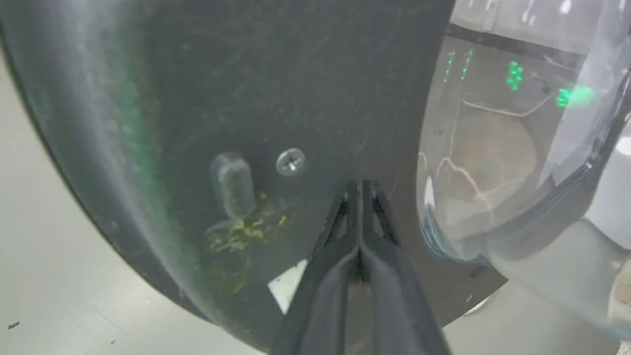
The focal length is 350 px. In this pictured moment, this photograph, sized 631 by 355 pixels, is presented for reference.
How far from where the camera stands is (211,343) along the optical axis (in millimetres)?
608

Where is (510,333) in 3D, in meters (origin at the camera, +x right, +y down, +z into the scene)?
(0.298, 0.242, 0.499)

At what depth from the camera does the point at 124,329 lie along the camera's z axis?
0.603 m

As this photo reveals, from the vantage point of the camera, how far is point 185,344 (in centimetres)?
61.6

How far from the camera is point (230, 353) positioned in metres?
0.593

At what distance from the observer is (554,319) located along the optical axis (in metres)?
0.491

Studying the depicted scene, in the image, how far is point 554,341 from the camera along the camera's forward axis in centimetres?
47.3

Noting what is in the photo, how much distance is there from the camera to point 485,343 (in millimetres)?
503

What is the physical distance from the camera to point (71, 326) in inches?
23.08

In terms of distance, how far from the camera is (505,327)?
0.507 metres
